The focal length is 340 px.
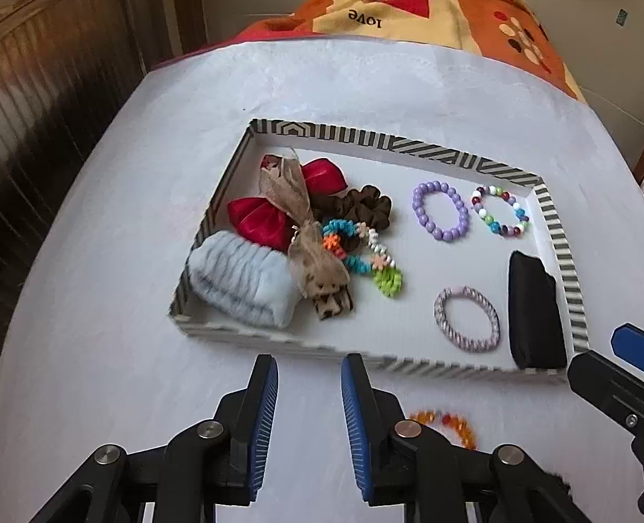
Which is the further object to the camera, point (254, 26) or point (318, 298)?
point (254, 26)

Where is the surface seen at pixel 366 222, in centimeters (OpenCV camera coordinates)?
(3.7, -3.3, 28.6)

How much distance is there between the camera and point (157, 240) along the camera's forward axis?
283 mm

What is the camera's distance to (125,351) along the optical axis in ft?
0.74

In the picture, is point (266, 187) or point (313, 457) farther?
point (266, 187)

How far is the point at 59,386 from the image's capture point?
7.94 inches

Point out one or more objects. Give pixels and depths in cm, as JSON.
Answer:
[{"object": "red bow", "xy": [261, 224], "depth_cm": 27.6}, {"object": "striped tray", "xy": [555, 238], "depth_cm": 29.0}]

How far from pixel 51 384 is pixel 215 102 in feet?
1.21

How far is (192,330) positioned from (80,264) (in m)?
0.15

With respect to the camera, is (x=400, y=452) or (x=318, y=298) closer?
(x=400, y=452)

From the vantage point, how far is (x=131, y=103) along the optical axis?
0.39 m

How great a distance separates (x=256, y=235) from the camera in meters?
0.27

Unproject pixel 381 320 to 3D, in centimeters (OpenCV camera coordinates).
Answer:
(4.6, 4.5, 25.7)

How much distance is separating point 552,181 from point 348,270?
334mm

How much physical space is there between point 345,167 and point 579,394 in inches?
11.70

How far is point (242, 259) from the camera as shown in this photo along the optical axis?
0.23m

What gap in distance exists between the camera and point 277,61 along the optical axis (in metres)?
0.40

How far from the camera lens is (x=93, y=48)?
0.38m
